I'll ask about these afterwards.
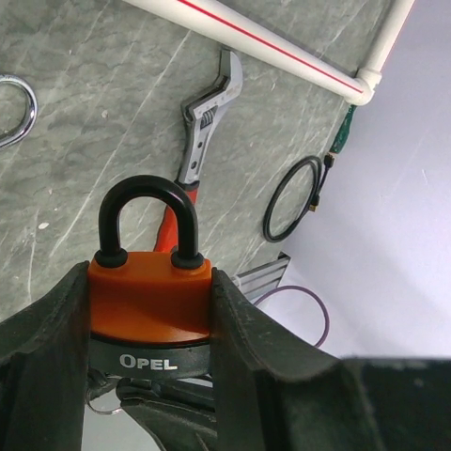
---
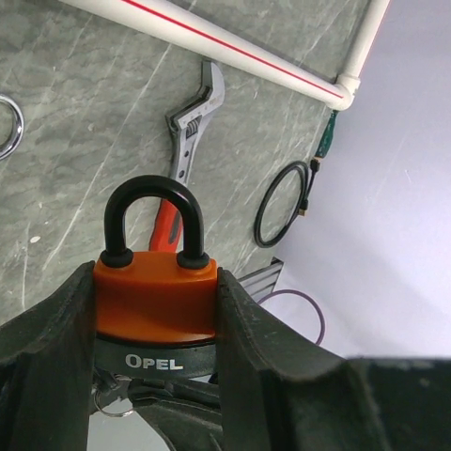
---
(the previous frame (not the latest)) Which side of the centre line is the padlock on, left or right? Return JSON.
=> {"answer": "left"}
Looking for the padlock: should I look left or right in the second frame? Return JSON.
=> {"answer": "left"}
